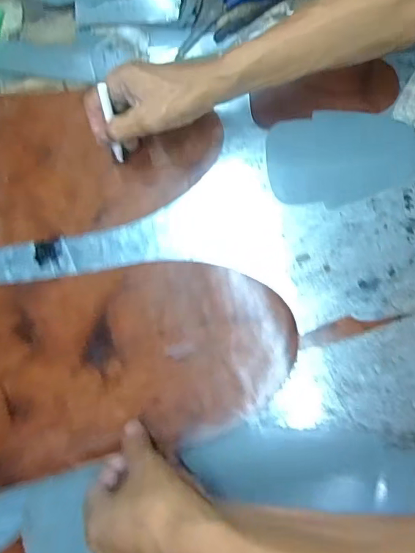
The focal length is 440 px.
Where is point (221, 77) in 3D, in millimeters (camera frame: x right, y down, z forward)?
(15, -182, 368)

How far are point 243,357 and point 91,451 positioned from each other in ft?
0.474

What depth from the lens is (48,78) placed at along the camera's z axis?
0.531 metres

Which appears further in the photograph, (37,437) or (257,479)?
(37,437)

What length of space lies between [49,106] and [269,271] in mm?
305

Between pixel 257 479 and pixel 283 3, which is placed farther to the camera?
pixel 283 3

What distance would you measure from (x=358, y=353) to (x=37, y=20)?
0.543m

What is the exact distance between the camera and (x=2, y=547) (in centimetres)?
46.9

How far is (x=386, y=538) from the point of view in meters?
0.264

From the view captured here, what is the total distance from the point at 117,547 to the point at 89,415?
12.5 cm

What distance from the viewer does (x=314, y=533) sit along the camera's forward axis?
294 mm

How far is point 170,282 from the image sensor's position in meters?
0.461

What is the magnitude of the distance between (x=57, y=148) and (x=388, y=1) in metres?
0.370

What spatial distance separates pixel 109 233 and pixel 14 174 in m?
0.122

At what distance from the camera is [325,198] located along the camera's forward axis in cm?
43.5

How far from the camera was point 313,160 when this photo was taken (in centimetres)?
44.2

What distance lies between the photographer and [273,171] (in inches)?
17.63

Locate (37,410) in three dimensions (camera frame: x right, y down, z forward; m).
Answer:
(-0.135, 0.102, 0.472)

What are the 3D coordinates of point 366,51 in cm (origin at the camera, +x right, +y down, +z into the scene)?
(14.2, -20.2, 33.3)

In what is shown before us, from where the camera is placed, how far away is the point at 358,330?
419mm
